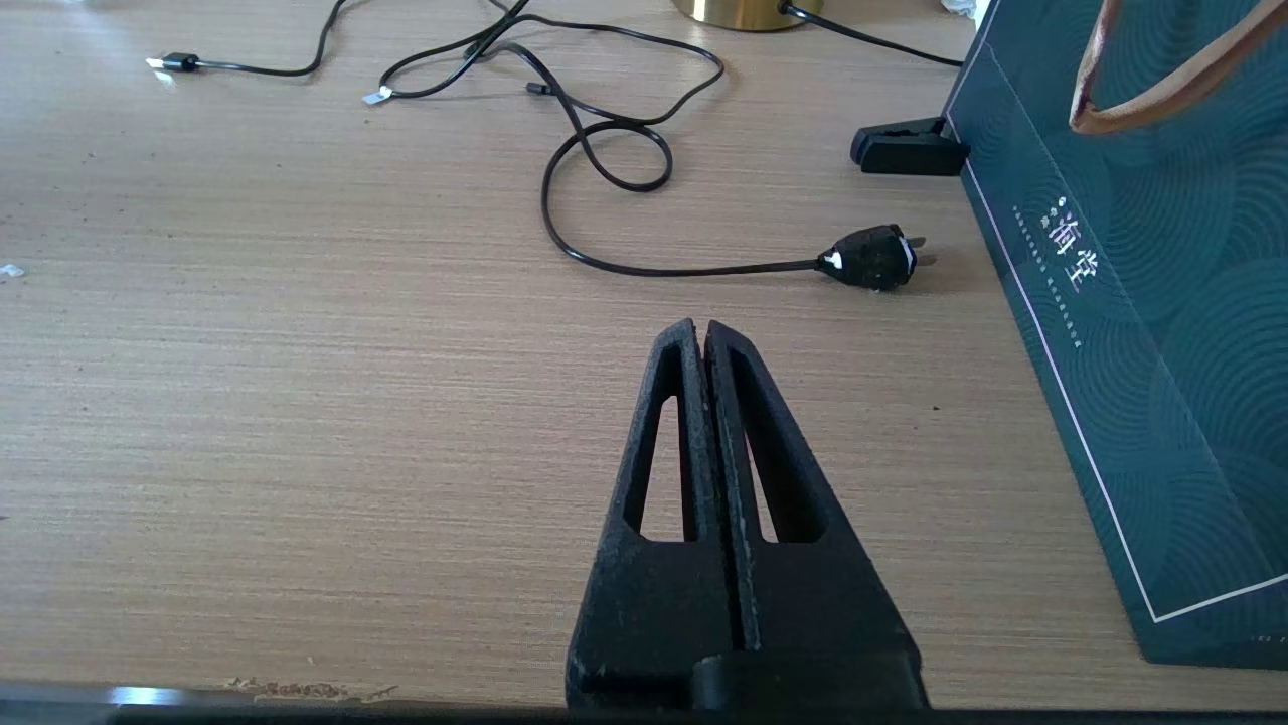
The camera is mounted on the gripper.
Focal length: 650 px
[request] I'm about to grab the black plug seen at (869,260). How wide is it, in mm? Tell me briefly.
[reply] The black plug seen at (869,260) measures 33 millimeters across.
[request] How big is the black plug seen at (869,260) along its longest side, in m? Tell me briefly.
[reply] Physically, the black plug seen at (869,260) is about 0.049 meters in length.
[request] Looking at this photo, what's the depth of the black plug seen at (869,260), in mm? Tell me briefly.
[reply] The black plug seen at (869,260) lies at roughly 344 millimeters from the camera.
